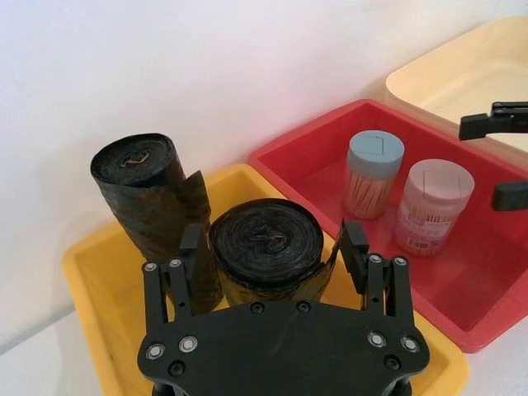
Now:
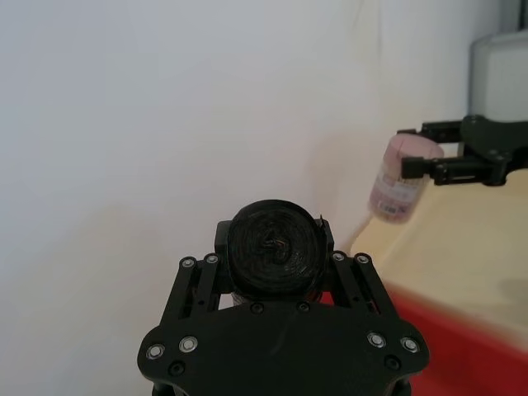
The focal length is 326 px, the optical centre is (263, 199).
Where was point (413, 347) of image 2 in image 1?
on the gripper
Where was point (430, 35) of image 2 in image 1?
out of view
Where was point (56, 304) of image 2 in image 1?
out of view
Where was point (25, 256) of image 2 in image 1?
out of view
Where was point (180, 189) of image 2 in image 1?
out of view
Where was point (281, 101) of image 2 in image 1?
out of view
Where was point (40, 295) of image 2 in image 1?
out of view
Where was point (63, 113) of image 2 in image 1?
out of view
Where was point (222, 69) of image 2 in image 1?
out of view
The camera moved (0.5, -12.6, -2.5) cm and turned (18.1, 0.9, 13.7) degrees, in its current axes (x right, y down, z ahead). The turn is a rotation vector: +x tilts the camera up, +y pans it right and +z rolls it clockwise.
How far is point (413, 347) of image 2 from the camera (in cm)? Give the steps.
In image 1: it moves with the camera, so can't triangulate
Depth by eye ≈ 10.2 cm
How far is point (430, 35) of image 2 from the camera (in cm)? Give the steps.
In image 1: out of view, so can't triangulate
Depth by eye ≈ 61.1 cm
